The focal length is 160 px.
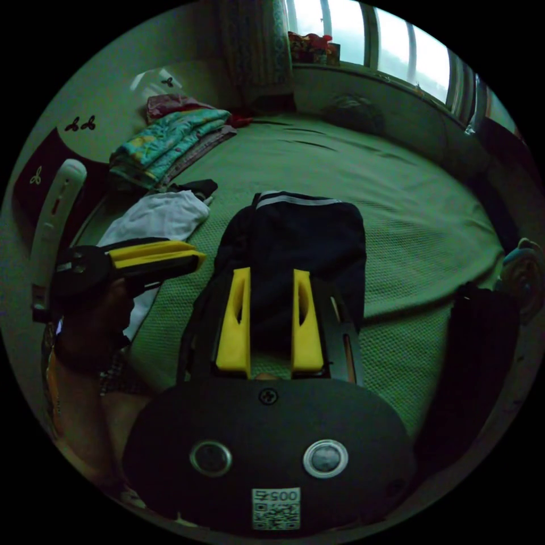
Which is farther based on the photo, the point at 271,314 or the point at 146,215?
the point at 146,215

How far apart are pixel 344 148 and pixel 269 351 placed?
77.0 centimetres

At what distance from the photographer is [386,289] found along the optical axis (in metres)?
0.25

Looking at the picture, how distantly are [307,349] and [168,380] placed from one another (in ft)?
0.95

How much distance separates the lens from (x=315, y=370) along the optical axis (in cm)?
6.0

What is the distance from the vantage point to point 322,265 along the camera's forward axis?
0.24 m

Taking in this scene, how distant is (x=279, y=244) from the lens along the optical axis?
246 mm

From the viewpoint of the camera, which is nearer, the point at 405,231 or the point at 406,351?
the point at 406,351

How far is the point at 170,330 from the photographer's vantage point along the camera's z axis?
24.5 cm

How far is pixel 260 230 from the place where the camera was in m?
0.24

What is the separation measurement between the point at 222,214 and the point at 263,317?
0.819 feet

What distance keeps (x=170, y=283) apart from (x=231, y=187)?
293 mm

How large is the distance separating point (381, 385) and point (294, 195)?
0.35 metres

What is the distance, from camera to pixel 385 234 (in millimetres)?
295

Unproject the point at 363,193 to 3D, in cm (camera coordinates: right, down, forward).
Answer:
(23.9, -22.4, 35.4)

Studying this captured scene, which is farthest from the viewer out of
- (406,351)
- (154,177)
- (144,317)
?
(154,177)

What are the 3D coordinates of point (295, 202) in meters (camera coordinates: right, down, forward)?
(0.037, -0.131, 0.261)

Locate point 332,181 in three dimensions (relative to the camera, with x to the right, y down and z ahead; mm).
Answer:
(161, -264, 378)

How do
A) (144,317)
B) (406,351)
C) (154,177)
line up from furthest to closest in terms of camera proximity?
(154,177)
(144,317)
(406,351)

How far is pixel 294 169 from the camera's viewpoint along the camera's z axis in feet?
1.35

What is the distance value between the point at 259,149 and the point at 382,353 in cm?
72.5

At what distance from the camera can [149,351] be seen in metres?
0.23

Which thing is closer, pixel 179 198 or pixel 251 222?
pixel 251 222
